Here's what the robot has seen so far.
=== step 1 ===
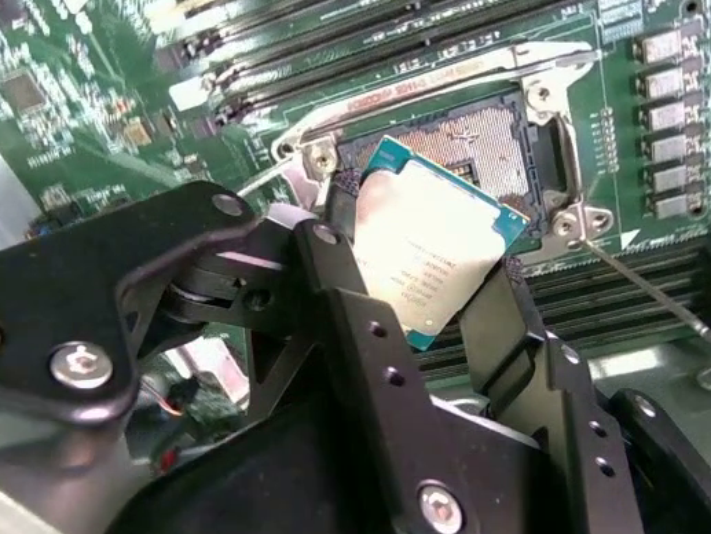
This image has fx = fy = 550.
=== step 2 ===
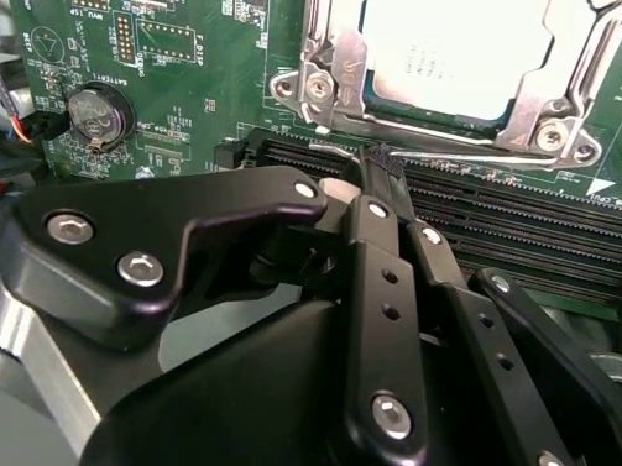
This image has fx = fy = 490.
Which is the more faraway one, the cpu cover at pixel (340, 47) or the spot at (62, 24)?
Of the cpu cover at pixel (340, 47) and the spot at (62, 24), the one with the larger depth is the spot at (62, 24).
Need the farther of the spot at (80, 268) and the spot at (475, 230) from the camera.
Depth comparison of the spot at (80, 268) and the spot at (475, 230): the farther is the spot at (475, 230).
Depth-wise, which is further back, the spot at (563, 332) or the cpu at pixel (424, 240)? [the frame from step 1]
Measured from the camera, the farther of the spot at (563, 332) and the cpu at pixel (424, 240) is the spot at (563, 332).
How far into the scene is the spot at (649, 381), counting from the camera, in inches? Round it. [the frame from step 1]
Along the camera's viewing axis, the spot at (649, 381) is 8 in out.
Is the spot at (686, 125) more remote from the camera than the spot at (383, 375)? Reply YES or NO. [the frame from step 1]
YES
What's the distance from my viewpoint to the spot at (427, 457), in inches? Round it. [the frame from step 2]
The depth at the spot at (427, 457) is 3 in.
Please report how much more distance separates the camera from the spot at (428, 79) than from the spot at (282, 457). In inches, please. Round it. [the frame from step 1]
The spot at (428, 79) is more remote from the camera than the spot at (282, 457) by 4 in.
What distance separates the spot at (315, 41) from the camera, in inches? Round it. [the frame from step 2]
The range from the camera to the spot at (315, 41) is 5 in.
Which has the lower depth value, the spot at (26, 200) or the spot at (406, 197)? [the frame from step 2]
Checking the spot at (26, 200) against the spot at (406, 197), the one with less depth is the spot at (26, 200).
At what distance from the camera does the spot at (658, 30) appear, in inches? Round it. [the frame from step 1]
Relative to the camera, the spot at (658, 30) sits at a depth of 6 in.
